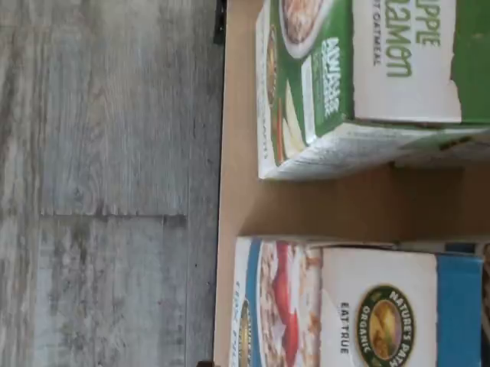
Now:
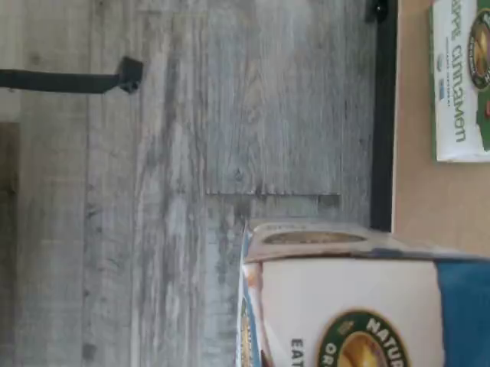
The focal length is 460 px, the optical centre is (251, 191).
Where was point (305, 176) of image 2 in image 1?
[150, 196]
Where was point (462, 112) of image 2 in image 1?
[265, 129]
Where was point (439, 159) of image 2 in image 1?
[259, 176]
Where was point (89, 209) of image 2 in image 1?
out of view
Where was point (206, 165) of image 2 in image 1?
[42, 184]
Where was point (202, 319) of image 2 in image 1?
[31, 351]
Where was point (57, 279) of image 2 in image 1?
out of view
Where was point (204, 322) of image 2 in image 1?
[33, 355]
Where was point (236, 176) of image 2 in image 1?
[75, 195]
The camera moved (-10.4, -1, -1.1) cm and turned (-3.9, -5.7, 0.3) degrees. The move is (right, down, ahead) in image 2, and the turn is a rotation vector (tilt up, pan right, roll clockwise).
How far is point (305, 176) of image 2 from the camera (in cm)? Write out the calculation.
Same point in image 1: (150, 196)
Lens distortion: small
With the camera's turn undone = (150, 196) rotated by (3.9, 5.7, -0.3) degrees = (197, 165)
Parallax in x = 197 − 305 = -108 px
Pixels from centre = 197 − 251 = -54 px
Depth = (focal length × move right − pixels from centre × move ahead) ÷ parallax = (460 × (-10.4) − (-54) × (-1.1)) ÷ (-108) = (-4784 − 59.4) ÷ (-108) = -4843.4 ÷ (-108) = 44.8 cm
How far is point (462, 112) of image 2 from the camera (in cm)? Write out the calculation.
Same point in image 1: (265, 129)
Lens distortion: small
With the camera's turn undone = (265, 129) rotated by (3.9, 5.7, -0.3) degrees = (311, 96)
Parallax in x = 311 − 462 = -151 px
Pixels from centre = 311 − 251 = 60 px
Depth = (focal length × move right − pixels from centre × move ahead) ÷ parallax = (460 × (-10.4) − 60 × (-1.1)) ÷ (-151) = (-4784 − (-66)) ÷ (-151) = -4718 ÷ (-151) = 31.2 cm
